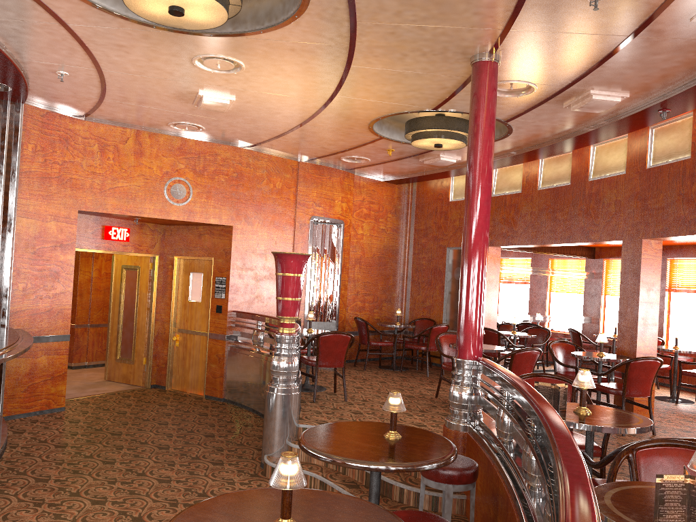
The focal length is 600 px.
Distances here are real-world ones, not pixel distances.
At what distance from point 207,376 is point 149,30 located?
5183 mm

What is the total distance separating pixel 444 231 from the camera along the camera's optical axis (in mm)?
10401

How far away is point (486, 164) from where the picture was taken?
4.62m

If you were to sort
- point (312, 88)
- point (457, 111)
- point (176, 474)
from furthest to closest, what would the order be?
1. point (457, 111)
2. point (312, 88)
3. point (176, 474)

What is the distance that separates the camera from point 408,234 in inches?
437

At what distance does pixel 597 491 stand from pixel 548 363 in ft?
28.8

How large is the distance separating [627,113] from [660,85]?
0.76m

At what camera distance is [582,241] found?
7731 mm

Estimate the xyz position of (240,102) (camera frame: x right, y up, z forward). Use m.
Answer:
(-1.14, 1.77, 6.39)

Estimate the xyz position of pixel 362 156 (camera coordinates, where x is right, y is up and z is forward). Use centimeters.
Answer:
(21, 165, 881)

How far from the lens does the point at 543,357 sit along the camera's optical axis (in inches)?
378

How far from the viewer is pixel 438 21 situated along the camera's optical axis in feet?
13.5

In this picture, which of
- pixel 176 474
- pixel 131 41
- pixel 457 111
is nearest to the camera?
pixel 131 41

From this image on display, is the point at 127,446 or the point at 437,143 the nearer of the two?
the point at 127,446

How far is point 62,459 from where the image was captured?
552cm

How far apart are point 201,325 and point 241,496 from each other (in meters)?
6.67

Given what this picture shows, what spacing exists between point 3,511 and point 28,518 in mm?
254

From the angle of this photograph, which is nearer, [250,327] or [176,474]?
[176,474]

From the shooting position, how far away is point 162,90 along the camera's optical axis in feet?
20.0

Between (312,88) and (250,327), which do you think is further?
(250,327)

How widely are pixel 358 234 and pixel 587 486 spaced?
8612mm

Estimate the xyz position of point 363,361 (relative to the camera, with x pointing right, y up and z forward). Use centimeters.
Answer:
(26, -158, 1038)

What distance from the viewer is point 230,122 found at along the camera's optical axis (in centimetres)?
727
